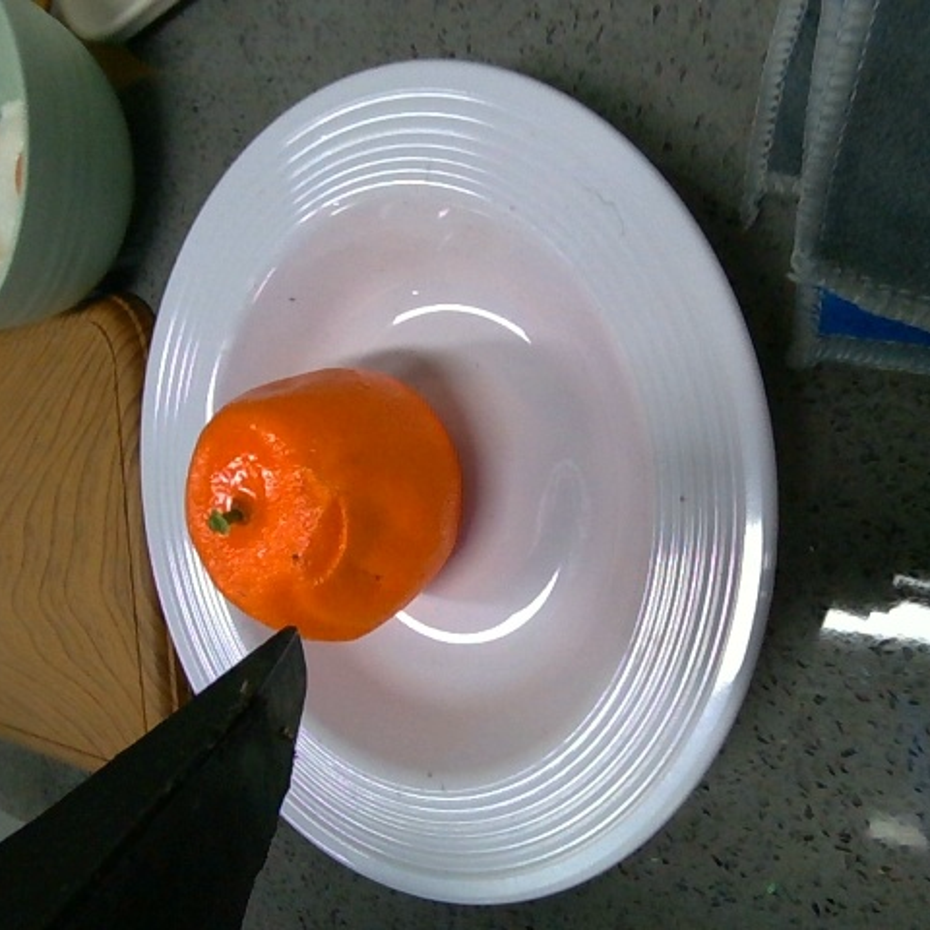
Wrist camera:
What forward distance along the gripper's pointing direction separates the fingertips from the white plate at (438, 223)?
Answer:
About 133 millimeters along the axis.
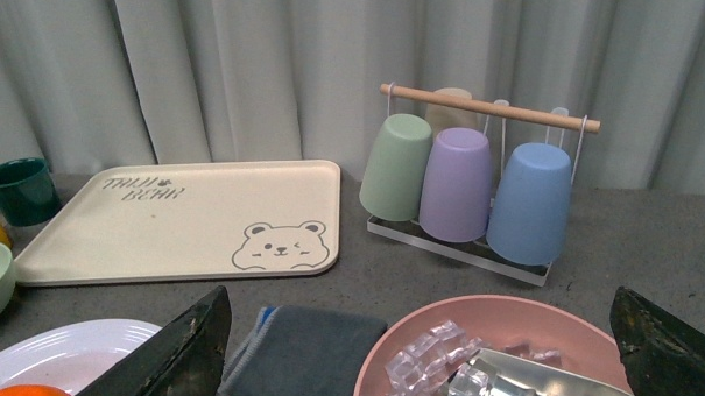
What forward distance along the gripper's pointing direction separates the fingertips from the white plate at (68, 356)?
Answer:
About 203 millimeters along the axis.
